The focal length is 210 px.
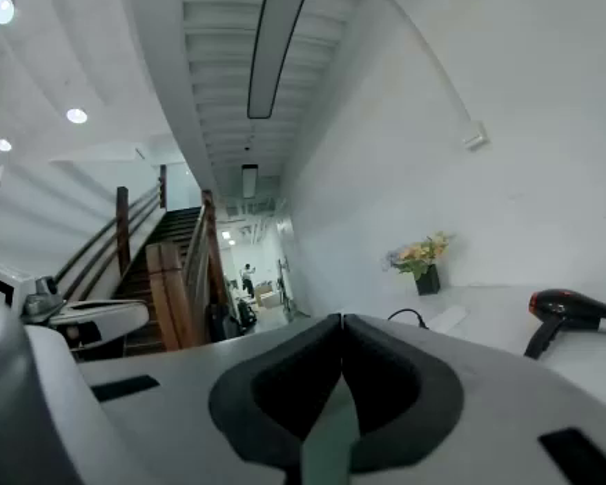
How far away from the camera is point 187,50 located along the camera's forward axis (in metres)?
1.113

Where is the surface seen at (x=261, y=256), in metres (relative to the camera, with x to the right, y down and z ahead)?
(-0.922, 0.314, 4.710)

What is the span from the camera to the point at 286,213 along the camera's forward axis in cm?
377.3

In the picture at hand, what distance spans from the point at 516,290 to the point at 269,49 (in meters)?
1.713

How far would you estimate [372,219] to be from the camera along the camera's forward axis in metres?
1.377

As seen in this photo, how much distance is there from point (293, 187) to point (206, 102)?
1.685m

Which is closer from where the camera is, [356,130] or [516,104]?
[516,104]

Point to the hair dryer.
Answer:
(580, 312)

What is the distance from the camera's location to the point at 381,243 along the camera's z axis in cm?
133.3

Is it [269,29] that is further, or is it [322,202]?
[322,202]

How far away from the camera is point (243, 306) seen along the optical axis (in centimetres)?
409.3

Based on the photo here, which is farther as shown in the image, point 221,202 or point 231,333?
point 221,202

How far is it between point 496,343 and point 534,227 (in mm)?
446

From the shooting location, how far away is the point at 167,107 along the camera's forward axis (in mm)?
1436

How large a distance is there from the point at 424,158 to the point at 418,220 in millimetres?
326

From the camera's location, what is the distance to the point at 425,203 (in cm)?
90.7

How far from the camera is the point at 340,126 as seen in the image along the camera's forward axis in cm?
151.5

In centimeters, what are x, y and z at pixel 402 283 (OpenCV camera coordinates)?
(60.5, 27.3, 120.0)

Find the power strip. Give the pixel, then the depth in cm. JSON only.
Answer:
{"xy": [449, 318], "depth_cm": 56.6}
